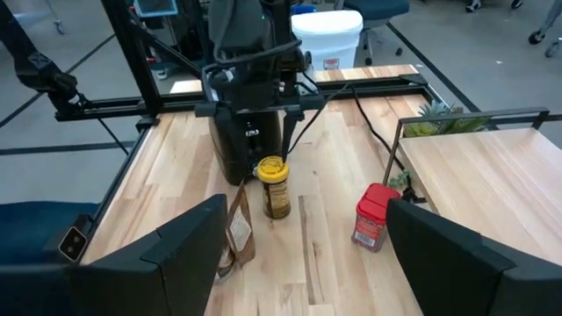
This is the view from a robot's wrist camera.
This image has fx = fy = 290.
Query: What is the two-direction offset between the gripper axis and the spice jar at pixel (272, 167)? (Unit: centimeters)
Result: The sideways and vertical offset from the gripper's axis to the spice jar at pixel (272, 167) is 2.6 cm to the left and 10.7 cm down.
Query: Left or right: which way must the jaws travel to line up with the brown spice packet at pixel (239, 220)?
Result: My answer: left.
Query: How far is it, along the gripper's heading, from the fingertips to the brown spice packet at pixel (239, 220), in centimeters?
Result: The brown spice packet at pixel (239, 220) is 23.6 cm ahead.
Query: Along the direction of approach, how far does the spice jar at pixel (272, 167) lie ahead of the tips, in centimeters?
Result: Approx. 30.6 cm.
